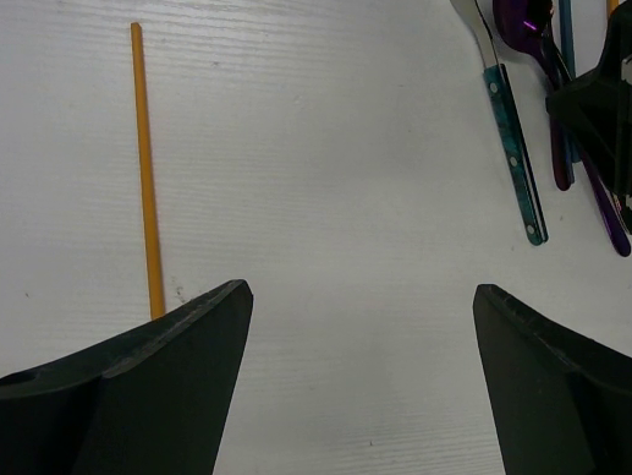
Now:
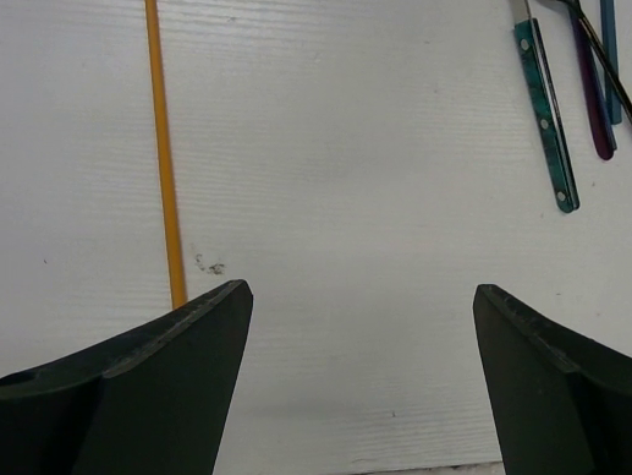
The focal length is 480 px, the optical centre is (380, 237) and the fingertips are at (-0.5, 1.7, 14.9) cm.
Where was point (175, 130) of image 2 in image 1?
[159, 167]
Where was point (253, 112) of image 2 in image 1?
[235, 150]
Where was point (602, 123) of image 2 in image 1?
[565, 161]
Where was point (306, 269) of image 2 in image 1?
[286, 301]
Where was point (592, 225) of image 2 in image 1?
[560, 258]
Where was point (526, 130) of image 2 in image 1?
[496, 168]
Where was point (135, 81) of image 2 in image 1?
[120, 121]
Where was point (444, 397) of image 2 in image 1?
[421, 425]
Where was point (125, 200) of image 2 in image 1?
[108, 234]
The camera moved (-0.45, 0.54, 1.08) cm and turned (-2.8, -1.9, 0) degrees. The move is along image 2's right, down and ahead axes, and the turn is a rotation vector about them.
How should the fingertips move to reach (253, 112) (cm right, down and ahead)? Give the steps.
Same point in image 1: (235, 150)
Lens distortion: small, but the parallax is too slight for a reliable depth
Depth by eye ≈ 24.9 cm
Right of the camera = (x − centre x) × depth ÷ focal length = (253 − 380) × 24.9 ÷ 480 = -6.6 cm
Down from the camera = (y − centre y) × depth ÷ focal length = (112 − 237) × 24.9 ÷ 480 = -6.5 cm
From the fingertips = (right, down, depth) − fingertips = (-6.6, -6.5, 24.9) − (-0.5, 1.7, 14.9) = (-6.1, -8.2, 10.0) cm
If I closed now, would that point be between the fingertips? no
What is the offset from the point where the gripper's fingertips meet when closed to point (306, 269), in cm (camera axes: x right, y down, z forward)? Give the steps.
Same point in image 1: (286, 301)
Lens distortion: small
Without the rotation = (286, 301) rotated by (2.8, 1.9, 0) degrees = (303, 277)
Parallax in y = 277 − 269 = 8 px, too small to triangulate
Depth by eye ≈ 27.2 cm
Right of the camera = (x − centre x) × depth ÷ focal length = (306 − 380) × 27.2 ÷ 480 = -4.2 cm
Down from the camera = (y − centre y) × depth ÷ focal length = (269 − 237) × 27.2 ÷ 480 = 1.8 cm
From the fingertips = (right, down, depth) − fingertips = (-4.2, 1.8, 27.2) − (-0.5, 1.7, 14.9) = (-3.7, 0.1, 12.3) cm
If I closed now, would that point be between the fingertips? no
